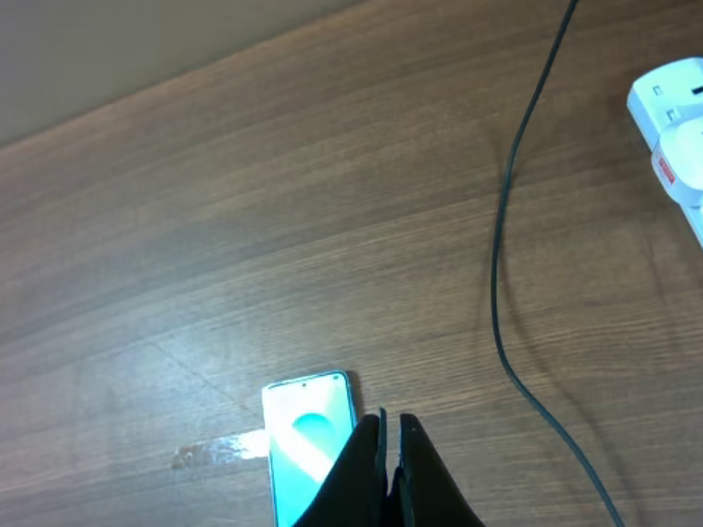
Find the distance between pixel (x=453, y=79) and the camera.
Roughly 15.7 in from the viewpoint.

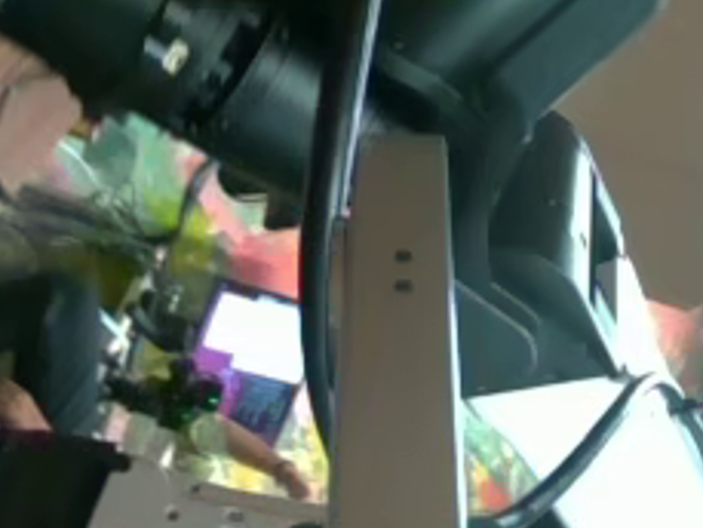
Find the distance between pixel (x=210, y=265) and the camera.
Roughly 103.7 in from the viewpoint.

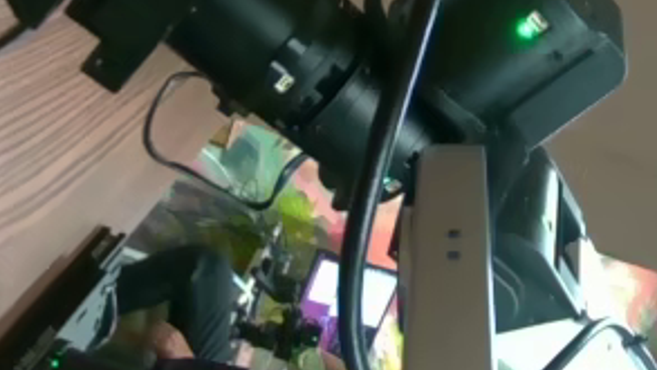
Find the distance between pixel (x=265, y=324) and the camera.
Roughly 86.0 in from the viewpoint.

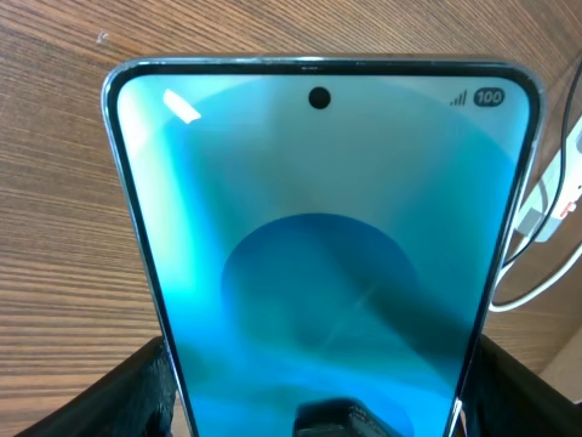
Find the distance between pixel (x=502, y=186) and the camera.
Roughly 2.6 in from the viewpoint.

